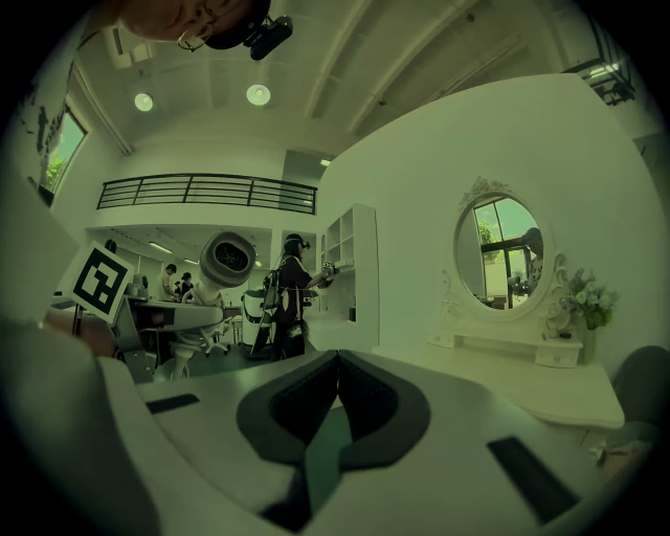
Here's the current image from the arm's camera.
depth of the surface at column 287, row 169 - 414.0 cm
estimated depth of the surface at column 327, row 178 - 307.2 cm
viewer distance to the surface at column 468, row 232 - 71.4 cm
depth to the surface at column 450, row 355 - 57.6 cm
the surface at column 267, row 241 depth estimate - 370.9 cm
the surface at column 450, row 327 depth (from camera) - 72.3 cm
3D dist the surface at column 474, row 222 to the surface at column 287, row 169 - 492.6 cm
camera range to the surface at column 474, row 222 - 67.6 cm
